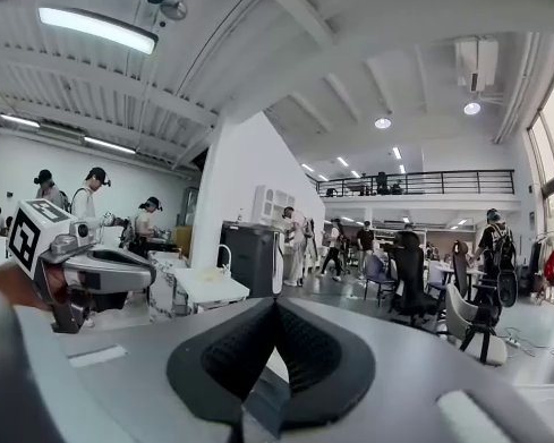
Operator: Depth estimate for the point at (231,60), please. (in centimeters) Roughly is fine.
Robot: 128
Operator: Is the camera more than 2000 centimetres away from the point at (342,136)?
Robot: no
Operator: Find the distance between the point at (291,288) and the camera. (in centimeters) Roughly is fine.
Robot: 319
Operator: Tell me the distance from the viewpoint to the point at (378,308). (in centimeters) Roughly is fine.
Robot: 236
Operator: What's nearer the camera in this picture, the point at (143,99) or the point at (390,85)?
Robot: point at (143,99)
Operator: How far from the point at (342,136) is the point at (143,99)? (in centimeters) Roughly is fine.
Robot: 756
Operator: what is distance between the point at (291,288) and the point at (390,85)
(in centimeters) Roughly is fine.
Robot: 676
Operator: Depth reading at the point at (236,141)? (in centimeters) Roughly is fine.
Robot: 204
